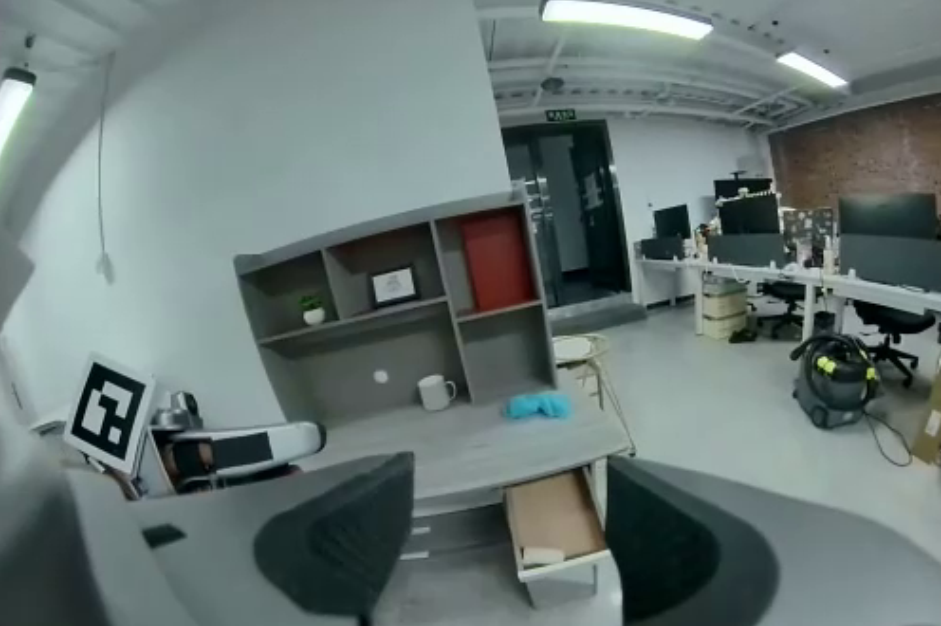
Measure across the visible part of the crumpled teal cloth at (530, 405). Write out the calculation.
Physical span ≈ 17.3 cm
Edges: (505, 405), (570, 405)
Apparent span = 570 − 505 = 65 px
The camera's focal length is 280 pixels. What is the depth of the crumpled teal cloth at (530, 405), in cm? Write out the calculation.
Distance from the camera = focal length × physical span ÷ apparent span = 280 × 17.3 ÷ 65 = 74.5 cm
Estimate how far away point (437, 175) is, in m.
0.812
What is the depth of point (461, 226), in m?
0.835
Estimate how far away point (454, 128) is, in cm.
78.9
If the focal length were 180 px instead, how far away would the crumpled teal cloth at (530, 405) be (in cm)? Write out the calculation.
Distance from the camera = focal length × physical span ÷ apparent span = 180 × 17.3 ÷ 65 = 47.9 cm
